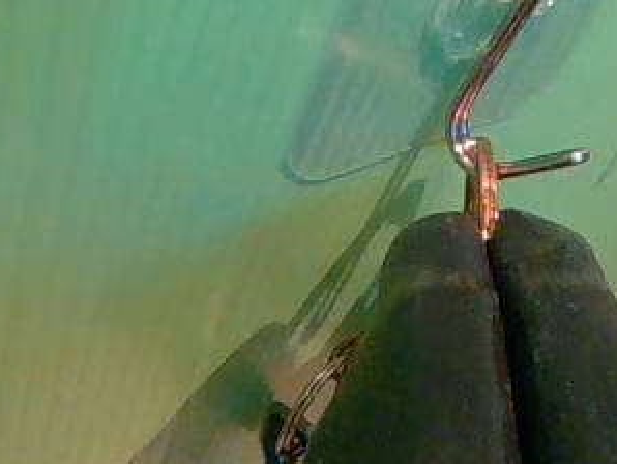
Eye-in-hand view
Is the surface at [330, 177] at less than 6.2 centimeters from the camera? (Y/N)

N

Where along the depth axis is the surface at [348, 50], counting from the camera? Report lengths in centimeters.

8.3 centimeters

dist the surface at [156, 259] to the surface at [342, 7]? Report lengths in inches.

1.3 inches

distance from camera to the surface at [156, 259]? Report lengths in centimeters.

8.8 centimeters

